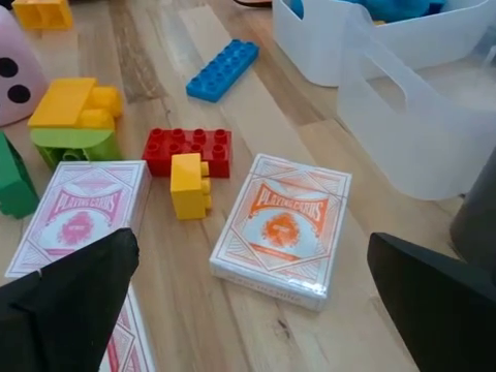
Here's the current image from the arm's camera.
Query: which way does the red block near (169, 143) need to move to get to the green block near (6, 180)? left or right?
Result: left
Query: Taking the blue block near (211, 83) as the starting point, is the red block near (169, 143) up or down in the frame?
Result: down
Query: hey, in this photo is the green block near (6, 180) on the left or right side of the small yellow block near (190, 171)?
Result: left
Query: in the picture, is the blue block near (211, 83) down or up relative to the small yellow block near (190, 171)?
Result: up
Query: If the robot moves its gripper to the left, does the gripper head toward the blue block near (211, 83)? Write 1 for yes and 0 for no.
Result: 1
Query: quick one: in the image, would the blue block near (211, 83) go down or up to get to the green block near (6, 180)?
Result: down
